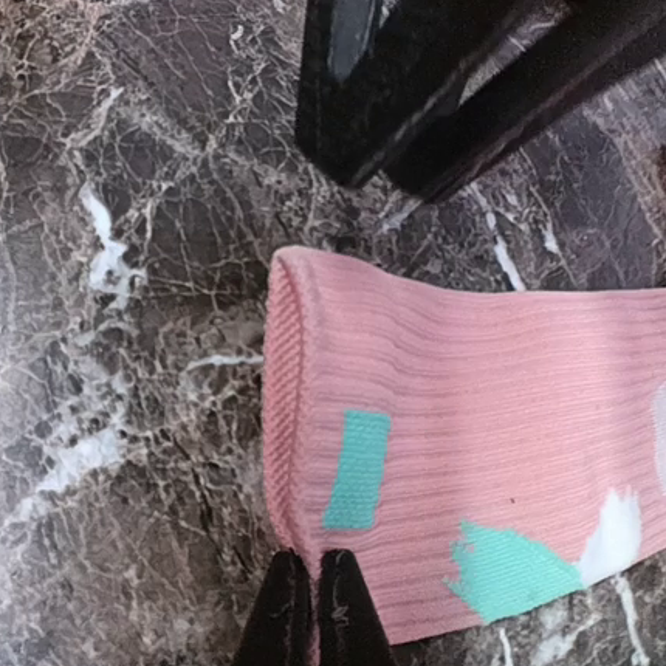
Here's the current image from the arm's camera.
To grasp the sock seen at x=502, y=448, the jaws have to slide right.
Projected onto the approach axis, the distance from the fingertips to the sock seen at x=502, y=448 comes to 3 centimeters.
